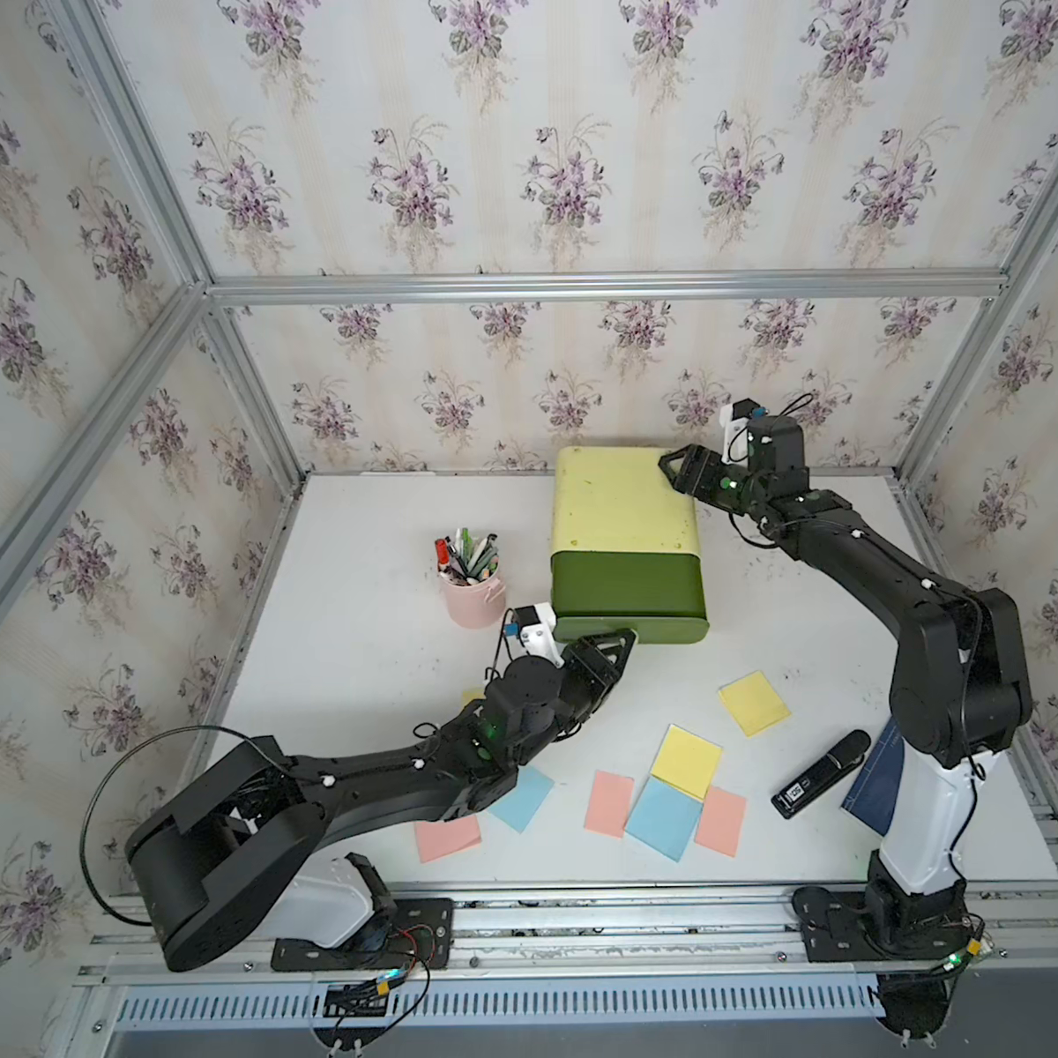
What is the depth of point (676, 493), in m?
0.87
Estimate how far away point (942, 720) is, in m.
0.52
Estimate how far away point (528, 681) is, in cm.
62.5
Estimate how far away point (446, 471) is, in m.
1.25
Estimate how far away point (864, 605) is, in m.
0.62
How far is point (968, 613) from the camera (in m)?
0.55
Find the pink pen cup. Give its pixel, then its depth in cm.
(479, 604), 96.2 cm
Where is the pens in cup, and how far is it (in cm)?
(461, 557), 98.1 cm
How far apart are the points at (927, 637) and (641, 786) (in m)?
0.46
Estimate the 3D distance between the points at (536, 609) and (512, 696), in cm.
17.7
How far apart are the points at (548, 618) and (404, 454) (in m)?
0.61
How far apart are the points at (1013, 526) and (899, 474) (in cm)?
27.5
